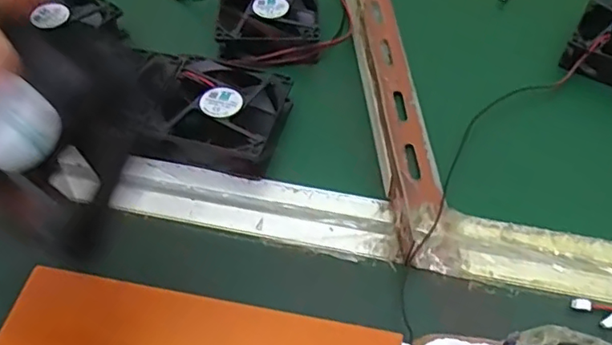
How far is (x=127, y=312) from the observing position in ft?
0.980

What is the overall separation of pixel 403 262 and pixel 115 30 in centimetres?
28.1

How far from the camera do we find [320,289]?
1.633ft

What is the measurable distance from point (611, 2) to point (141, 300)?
1.396ft

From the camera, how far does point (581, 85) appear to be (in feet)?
1.542

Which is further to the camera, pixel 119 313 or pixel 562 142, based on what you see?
pixel 562 142

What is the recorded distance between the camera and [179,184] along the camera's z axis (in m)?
0.383

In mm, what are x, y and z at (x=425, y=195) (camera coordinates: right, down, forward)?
(78, 15, 379)

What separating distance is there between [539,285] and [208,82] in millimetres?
251

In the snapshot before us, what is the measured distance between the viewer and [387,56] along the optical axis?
45.7 centimetres

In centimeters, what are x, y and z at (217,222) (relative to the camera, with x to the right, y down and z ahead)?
(-5.5, 3.1, 36.6)

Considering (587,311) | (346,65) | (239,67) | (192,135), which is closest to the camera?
(587,311)

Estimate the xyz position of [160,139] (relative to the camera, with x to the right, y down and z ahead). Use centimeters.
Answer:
(-9.5, -2.2, 38.2)

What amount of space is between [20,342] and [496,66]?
399mm

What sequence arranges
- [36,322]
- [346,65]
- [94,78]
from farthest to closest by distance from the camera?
[346,65] > [36,322] > [94,78]

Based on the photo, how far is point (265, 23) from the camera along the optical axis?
0.450m

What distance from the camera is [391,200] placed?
14.57 inches

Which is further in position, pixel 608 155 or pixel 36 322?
pixel 608 155

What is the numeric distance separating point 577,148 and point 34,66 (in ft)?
1.431

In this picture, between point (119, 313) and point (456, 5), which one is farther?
point (456, 5)

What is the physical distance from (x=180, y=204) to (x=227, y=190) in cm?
3.1

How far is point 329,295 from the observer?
19.67 inches

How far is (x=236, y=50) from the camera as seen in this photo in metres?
0.441
